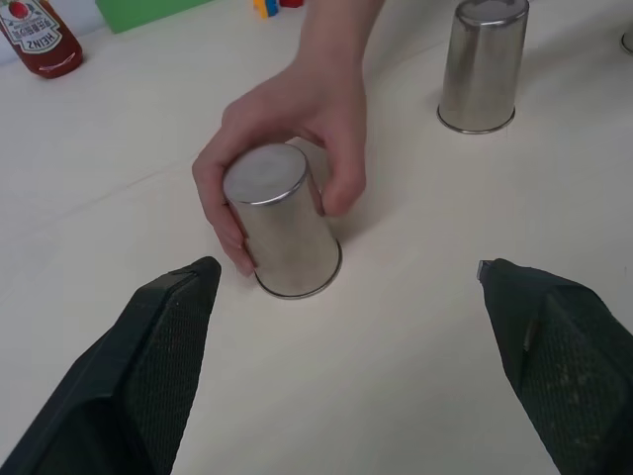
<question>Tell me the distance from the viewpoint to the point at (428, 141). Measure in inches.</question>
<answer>It's about 11.6 inches away.</answer>
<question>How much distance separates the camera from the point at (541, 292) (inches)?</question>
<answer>About 2.9 inches.</answer>
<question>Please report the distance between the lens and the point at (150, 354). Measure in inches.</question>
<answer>Roughly 2.5 inches.</answer>
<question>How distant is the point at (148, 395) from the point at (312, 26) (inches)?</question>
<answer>Straight line: 9.1 inches.</answer>
